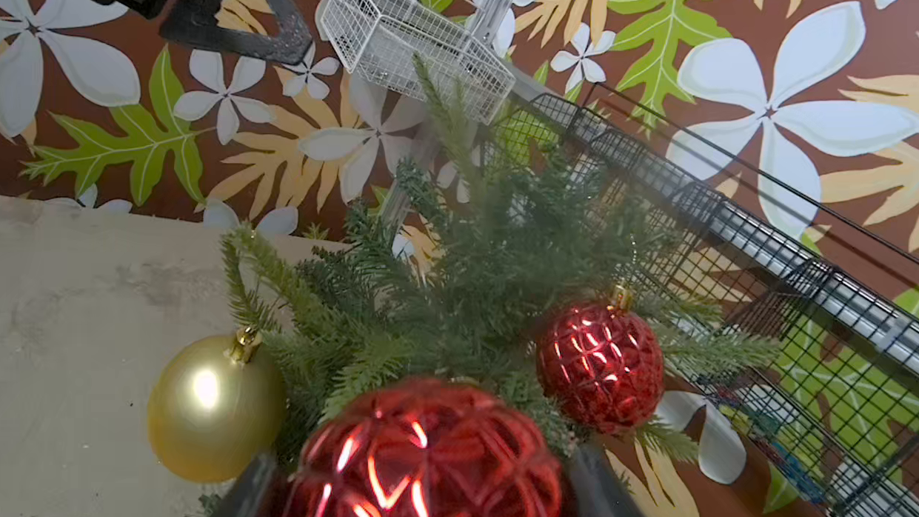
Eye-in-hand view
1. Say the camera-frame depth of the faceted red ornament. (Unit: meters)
Approximately 0.21 m
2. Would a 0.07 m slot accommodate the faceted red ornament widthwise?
Yes
